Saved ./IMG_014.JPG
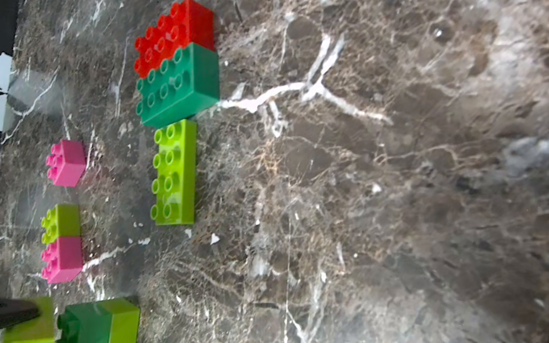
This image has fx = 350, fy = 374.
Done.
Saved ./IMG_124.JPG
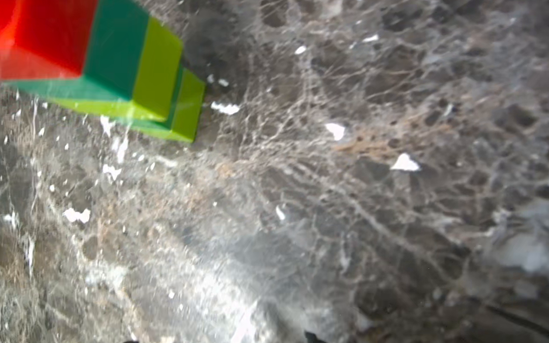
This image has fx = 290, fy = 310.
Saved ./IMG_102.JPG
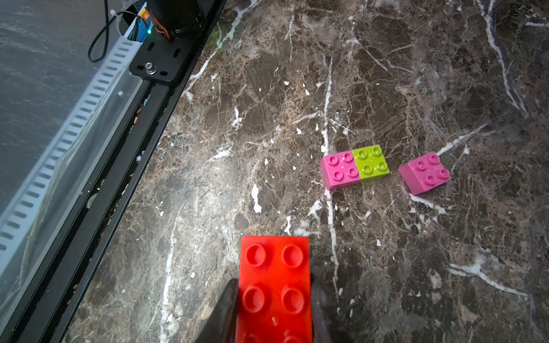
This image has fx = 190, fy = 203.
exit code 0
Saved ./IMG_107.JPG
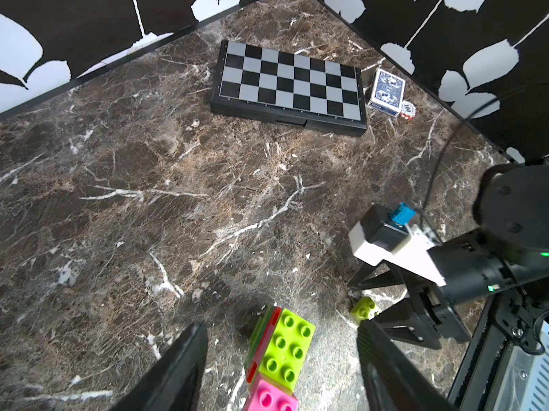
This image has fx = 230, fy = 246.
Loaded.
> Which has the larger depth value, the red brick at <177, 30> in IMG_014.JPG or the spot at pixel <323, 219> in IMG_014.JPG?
The red brick at <177, 30> in IMG_014.JPG.
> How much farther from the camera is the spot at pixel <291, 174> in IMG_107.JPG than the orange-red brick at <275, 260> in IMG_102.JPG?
30.8 cm.
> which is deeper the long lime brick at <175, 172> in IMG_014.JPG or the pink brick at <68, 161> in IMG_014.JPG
The pink brick.
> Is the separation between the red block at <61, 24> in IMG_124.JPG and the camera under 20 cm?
Yes.
